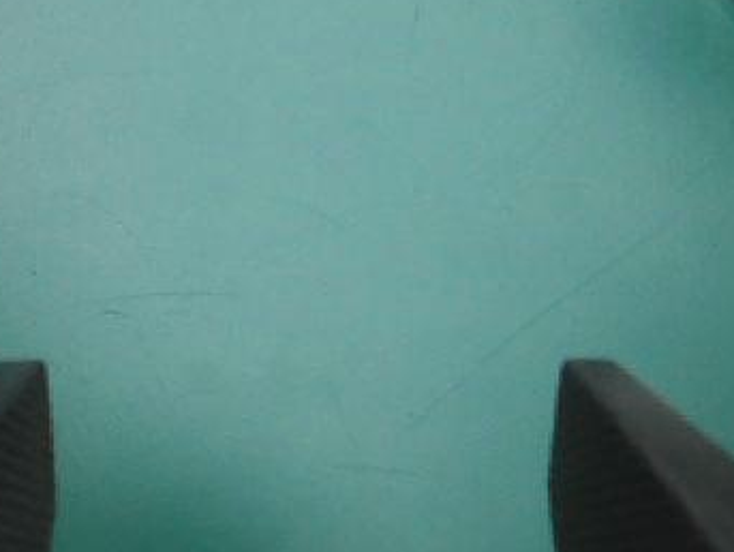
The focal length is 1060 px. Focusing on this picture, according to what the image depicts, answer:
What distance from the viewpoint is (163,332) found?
1.241 feet

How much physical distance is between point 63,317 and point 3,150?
66 millimetres

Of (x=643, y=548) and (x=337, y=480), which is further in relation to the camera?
(x=337, y=480)

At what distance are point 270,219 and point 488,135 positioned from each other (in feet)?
0.30

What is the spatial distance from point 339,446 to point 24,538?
0.27 m

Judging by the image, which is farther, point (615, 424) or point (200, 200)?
point (200, 200)

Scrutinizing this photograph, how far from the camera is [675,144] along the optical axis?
41.9cm

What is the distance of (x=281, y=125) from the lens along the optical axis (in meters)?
0.40

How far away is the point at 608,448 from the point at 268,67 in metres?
0.32

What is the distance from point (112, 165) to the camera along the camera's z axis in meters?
0.39

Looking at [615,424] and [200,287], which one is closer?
[615,424]

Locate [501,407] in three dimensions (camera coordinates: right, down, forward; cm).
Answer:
(4.8, 4.6, 39.1)

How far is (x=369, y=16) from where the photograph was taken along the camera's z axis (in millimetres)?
410

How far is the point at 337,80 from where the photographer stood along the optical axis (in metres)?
0.40

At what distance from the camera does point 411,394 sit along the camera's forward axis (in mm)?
387

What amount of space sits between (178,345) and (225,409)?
2.8 centimetres

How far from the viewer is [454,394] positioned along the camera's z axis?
389mm

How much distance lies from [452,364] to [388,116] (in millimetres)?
97

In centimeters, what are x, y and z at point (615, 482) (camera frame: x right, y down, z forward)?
(2.3, 1.9, 10.4)

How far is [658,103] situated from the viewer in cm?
42.1

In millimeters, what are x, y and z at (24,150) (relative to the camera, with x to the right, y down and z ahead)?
(-126, -46, 382)
